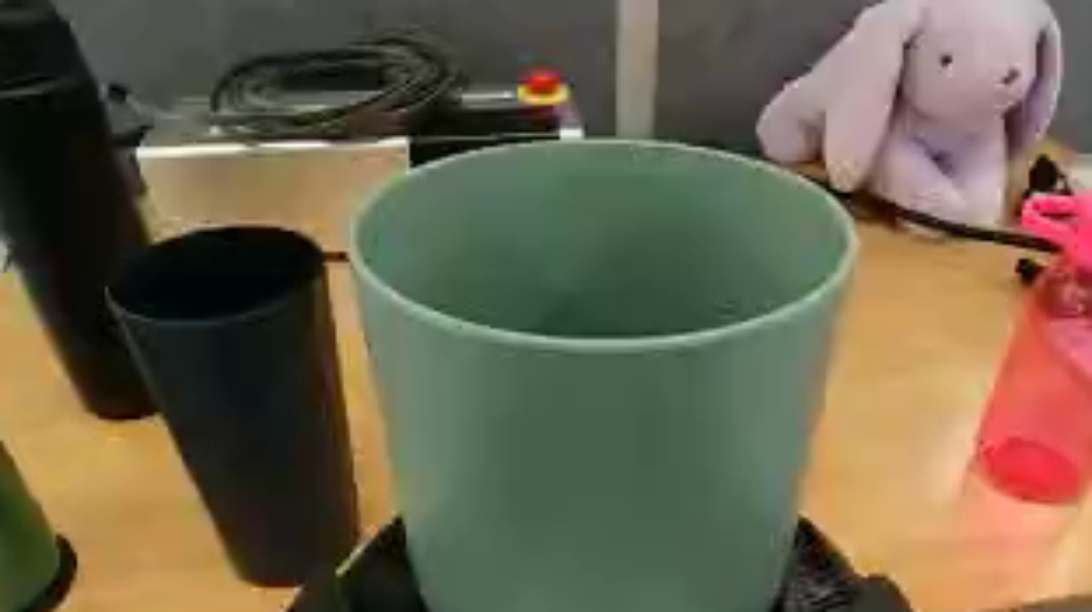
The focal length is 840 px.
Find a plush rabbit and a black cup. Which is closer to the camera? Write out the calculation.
Plush rabbit: at (943, 78), depth ≈ 67.9 cm
Black cup: at (267, 354), depth ≈ 34.0 cm
Depths: 34.0 < 67.9
Answer: black cup
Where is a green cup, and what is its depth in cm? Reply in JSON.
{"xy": [579, 278], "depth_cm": 16.4}
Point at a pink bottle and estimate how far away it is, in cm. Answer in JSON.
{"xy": [1090, 330], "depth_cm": 42.3}
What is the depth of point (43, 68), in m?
0.420
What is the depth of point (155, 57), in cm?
77.5
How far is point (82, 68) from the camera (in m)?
0.443
